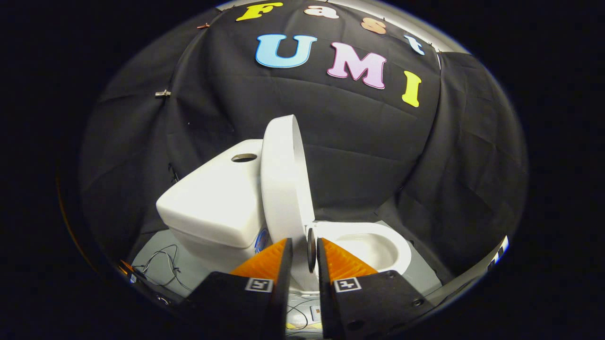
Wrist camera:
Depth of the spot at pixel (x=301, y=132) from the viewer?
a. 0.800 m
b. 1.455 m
a
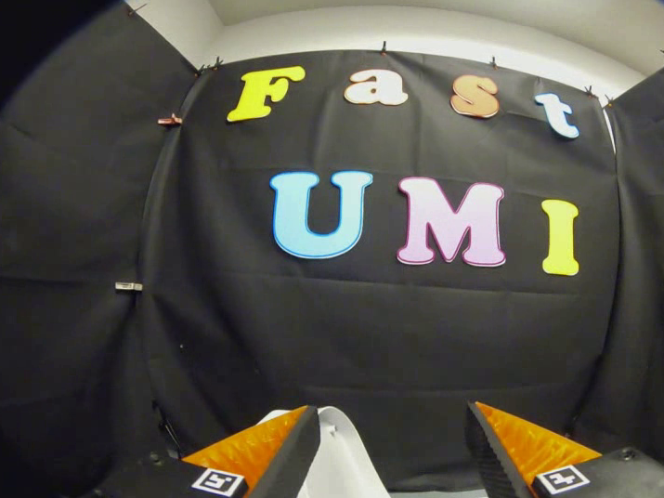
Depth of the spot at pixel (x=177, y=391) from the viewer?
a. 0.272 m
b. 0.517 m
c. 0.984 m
c
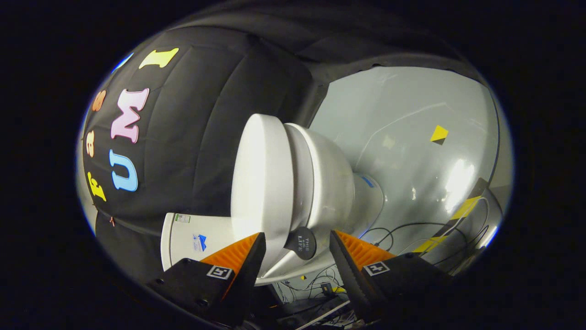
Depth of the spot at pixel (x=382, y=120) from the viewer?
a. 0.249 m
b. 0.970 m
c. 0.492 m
c
